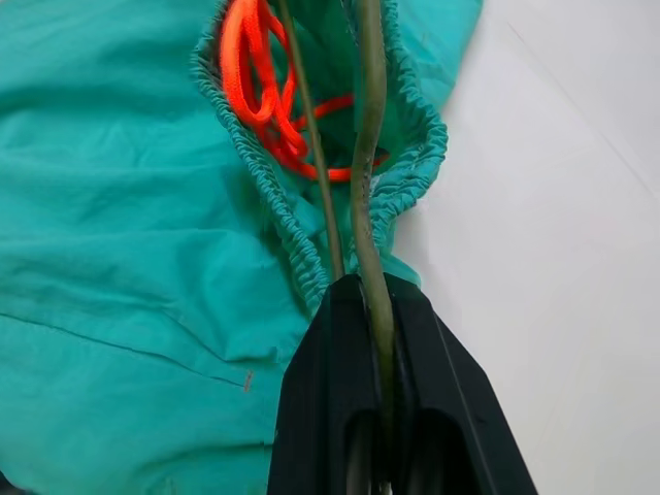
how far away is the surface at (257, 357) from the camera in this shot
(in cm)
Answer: around 14.7cm
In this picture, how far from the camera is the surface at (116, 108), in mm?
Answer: around 189mm
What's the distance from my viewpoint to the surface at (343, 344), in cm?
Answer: around 6.5cm
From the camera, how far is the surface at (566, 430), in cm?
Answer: around 19.8cm
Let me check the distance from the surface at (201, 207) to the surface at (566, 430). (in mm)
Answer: around 204mm
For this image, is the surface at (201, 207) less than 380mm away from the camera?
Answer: yes
